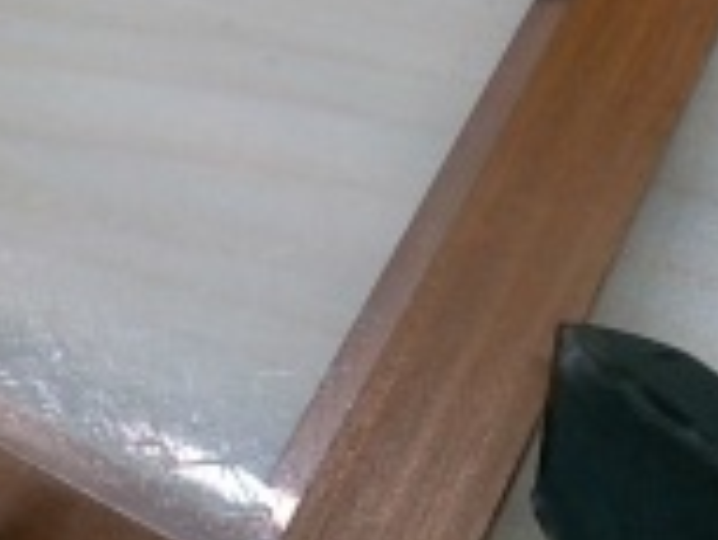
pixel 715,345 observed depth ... 6.0 in
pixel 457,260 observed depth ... 4.7 in
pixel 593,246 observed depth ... 4.7 in
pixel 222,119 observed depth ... 7.0 in
